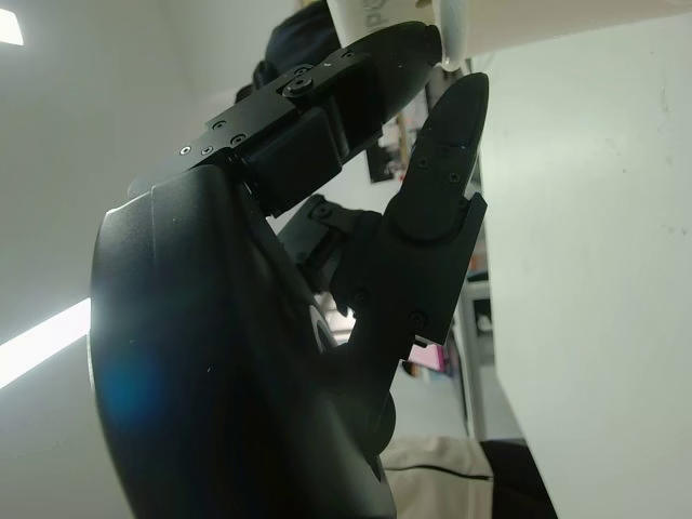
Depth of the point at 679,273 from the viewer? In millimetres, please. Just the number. 194
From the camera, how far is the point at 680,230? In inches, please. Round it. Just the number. 7
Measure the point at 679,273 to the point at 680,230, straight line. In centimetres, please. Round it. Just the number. 3
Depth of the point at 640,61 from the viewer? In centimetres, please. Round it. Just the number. 19
